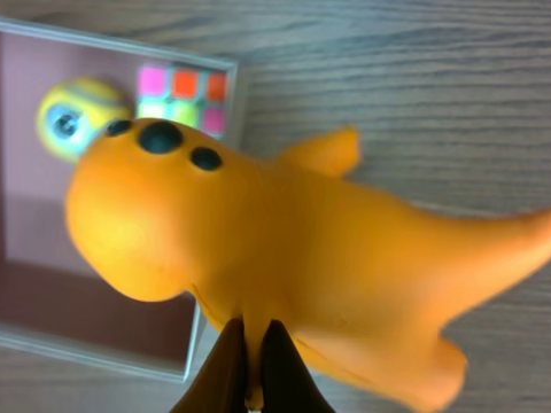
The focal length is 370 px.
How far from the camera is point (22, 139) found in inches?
11.05

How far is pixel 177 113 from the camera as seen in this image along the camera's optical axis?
0.215 meters

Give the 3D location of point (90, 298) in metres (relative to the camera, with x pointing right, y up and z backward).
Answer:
(-0.147, -0.073, -0.284)

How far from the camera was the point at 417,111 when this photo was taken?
267 millimetres

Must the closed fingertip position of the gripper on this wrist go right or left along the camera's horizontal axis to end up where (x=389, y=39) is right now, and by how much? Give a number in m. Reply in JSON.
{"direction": "right", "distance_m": 0.083}

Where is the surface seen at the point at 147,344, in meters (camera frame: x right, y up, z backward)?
(-0.088, -0.095, -0.250)

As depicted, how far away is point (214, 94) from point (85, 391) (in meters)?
0.324

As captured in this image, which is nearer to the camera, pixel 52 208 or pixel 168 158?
pixel 168 158

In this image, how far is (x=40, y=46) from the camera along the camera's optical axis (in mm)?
260

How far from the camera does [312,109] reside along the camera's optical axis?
0.269 m

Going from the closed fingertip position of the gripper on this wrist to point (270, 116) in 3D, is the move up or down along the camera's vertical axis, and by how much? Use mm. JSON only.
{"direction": "up", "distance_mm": 100}

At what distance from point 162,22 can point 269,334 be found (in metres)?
0.246

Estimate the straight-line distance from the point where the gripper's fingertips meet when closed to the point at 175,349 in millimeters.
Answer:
182

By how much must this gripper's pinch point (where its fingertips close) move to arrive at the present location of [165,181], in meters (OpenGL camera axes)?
(-0.027, 0.042, -0.017)

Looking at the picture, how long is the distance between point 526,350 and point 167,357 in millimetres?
289

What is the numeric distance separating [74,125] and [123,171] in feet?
0.460

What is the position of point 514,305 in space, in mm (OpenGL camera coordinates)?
(190, -79, -308)

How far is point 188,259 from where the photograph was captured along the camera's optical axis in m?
0.111

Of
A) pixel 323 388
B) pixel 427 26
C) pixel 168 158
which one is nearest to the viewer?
pixel 168 158

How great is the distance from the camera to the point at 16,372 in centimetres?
35.1

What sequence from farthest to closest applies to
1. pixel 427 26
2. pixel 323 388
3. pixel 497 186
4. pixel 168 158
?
1. pixel 323 388
2. pixel 497 186
3. pixel 427 26
4. pixel 168 158

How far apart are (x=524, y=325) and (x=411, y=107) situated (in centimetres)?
20.1

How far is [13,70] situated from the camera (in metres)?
0.266

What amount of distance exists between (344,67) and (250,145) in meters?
0.085

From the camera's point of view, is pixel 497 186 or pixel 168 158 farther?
pixel 497 186

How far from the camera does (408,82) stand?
0.261 meters
